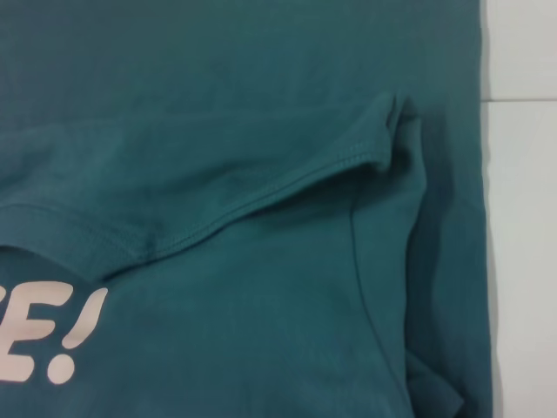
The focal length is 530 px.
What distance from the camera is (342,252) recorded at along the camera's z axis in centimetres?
23.8

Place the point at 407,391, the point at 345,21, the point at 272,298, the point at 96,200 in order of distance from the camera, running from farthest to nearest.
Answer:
the point at 345,21 > the point at 96,200 > the point at 272,298 > the point at 407,391

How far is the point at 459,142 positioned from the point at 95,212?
202mm

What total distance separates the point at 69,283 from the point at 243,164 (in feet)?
0.369

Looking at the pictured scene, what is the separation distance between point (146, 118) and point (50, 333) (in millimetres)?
142

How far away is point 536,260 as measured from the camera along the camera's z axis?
23.3 cm

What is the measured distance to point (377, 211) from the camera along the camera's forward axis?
0.800 feet

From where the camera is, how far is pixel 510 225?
0.804 ft

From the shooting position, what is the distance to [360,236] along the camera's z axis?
9.42 inches

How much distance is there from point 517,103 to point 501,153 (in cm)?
3.6

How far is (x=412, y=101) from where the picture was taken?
274 mm

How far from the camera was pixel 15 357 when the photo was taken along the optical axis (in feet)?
0.865

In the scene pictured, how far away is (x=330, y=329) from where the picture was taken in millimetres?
225

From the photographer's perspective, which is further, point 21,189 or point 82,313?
point 21,189

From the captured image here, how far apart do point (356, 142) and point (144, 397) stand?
150 millimetres

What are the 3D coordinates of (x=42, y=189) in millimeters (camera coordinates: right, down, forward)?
(-146, -13, 321)

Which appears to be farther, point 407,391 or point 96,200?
point 96,200

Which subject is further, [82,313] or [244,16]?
[244,16]

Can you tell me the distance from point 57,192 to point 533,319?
262 millimetres

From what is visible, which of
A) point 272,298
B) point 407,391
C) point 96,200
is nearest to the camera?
point 407,391

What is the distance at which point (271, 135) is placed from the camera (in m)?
0.288

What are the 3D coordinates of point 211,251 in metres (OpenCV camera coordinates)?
(-0.036, 0.020, 0.266)

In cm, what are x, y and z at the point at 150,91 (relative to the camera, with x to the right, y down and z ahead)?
(-9.1, -8.1, 35.9)
